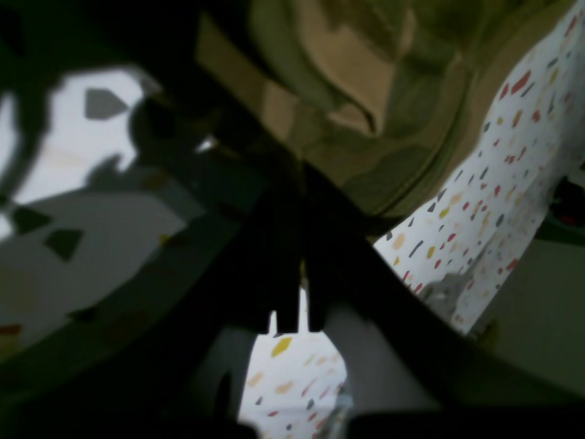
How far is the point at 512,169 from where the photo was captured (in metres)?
0.284

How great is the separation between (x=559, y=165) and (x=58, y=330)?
0.500m

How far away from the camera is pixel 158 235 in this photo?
0.092m

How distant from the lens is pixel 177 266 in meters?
0.100

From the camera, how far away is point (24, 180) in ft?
0.235

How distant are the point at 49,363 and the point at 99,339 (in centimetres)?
1.3

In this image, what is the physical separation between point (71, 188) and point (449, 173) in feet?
0.633

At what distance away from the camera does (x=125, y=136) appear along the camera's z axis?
77mm

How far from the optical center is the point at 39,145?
71mm

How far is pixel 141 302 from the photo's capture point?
4.04 inches

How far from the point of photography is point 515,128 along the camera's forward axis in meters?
0.246

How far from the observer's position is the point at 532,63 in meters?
0.215

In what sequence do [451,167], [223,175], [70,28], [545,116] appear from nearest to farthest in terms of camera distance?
[70,28] → [223,175] → [451,167] → [545,116]

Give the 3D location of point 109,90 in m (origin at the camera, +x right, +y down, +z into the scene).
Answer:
(-0.039, -0.028, 0.072)

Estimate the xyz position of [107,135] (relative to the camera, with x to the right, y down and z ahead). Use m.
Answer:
(-0.043, -0.019, 0.077)

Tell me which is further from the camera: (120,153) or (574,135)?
(574,135)

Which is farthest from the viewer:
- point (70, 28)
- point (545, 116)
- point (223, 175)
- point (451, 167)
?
point (545, 116)

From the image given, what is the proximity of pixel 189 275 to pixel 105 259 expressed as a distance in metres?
0.024

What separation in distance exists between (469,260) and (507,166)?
0.302 ft

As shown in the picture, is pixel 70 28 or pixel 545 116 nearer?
pixel 70 28

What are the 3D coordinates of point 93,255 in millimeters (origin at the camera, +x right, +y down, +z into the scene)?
(-53, 9, 89)
